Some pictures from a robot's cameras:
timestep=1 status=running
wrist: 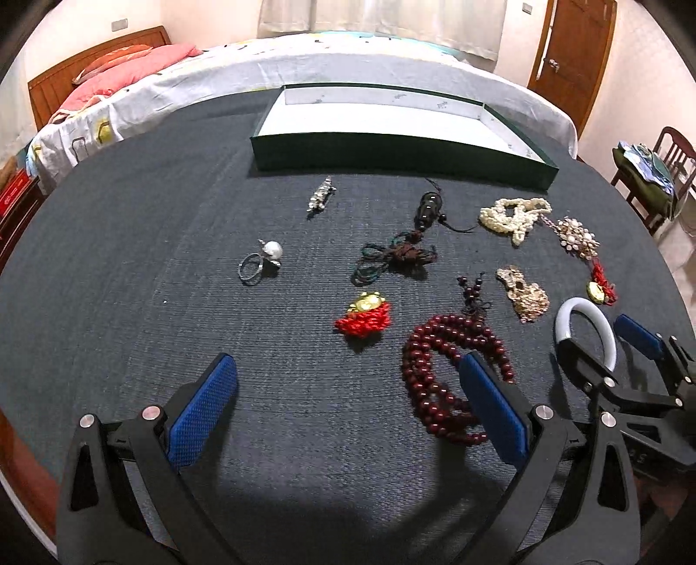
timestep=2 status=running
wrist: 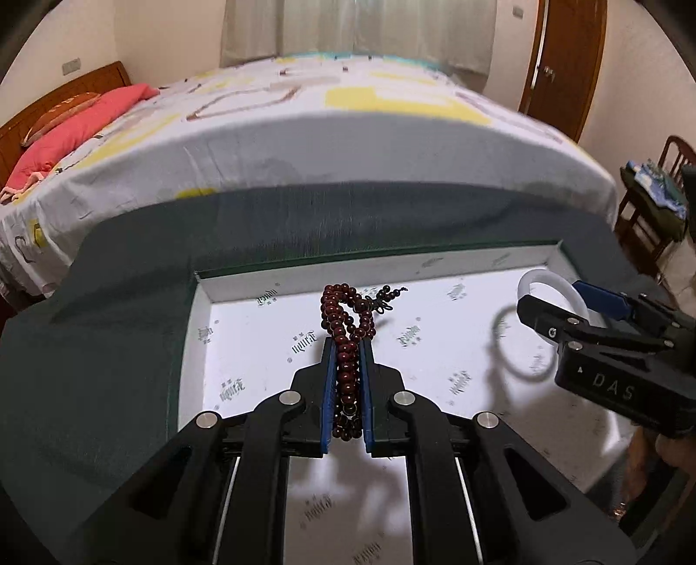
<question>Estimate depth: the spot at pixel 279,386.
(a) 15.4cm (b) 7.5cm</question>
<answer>(a)</answer>
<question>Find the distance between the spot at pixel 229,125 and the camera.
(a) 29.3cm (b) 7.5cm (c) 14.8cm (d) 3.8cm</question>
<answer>(a)</answer>
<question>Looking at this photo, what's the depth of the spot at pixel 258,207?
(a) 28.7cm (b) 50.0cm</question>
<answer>(a)</answer>
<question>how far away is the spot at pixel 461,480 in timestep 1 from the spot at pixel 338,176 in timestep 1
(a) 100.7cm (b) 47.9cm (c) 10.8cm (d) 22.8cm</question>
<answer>(d)</answer>
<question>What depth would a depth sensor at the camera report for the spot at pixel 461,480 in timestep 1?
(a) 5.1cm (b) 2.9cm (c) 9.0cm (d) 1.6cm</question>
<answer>(c)</answer>
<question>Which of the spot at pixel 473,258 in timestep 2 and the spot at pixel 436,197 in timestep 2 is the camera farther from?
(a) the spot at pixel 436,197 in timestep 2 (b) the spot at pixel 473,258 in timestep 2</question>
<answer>(a)</answer>
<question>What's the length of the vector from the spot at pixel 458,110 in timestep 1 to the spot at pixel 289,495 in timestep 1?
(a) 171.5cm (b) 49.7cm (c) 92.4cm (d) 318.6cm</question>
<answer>(b)</answer>
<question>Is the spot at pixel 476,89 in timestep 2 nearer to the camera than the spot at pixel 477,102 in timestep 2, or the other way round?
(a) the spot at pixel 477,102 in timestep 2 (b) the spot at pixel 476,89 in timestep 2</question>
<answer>(a)</answer>
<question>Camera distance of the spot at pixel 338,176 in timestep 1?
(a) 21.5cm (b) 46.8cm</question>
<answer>(a)</answer>
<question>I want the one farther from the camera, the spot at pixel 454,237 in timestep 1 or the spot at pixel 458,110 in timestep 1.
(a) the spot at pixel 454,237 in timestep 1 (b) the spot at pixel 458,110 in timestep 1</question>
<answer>(b)</answer>
